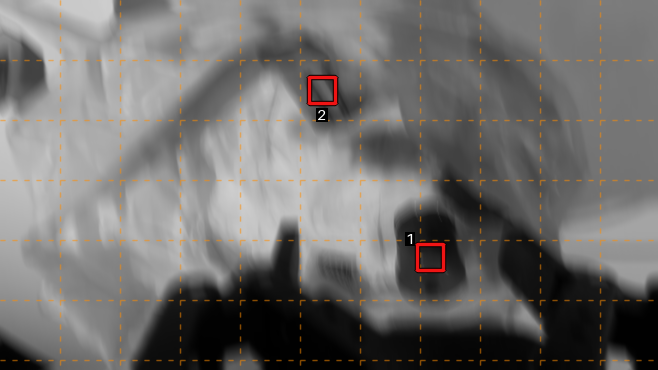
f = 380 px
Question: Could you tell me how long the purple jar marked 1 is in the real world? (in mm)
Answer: About 69mm.

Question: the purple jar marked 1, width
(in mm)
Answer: About 41mm.

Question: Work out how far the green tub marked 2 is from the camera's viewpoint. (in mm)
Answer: About 197mm.

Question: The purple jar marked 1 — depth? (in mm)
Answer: About 244mm.

